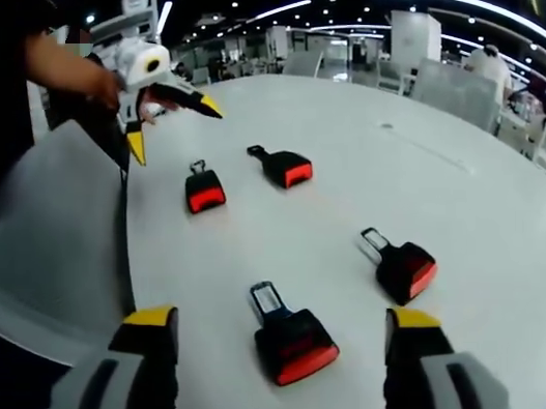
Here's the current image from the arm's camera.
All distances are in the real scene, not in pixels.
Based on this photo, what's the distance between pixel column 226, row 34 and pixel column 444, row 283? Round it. 695 centimeters.
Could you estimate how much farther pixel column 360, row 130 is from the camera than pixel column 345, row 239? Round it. 24 centimeters.
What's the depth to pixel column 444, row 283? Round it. 16 centimeters.
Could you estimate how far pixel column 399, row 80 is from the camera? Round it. 229 centimeters.
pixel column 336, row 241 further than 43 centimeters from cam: No.
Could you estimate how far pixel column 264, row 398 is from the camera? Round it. 11 centimeters.
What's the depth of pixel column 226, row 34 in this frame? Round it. 479 centimeters.
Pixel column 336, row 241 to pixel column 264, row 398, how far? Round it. 17 centimeters.
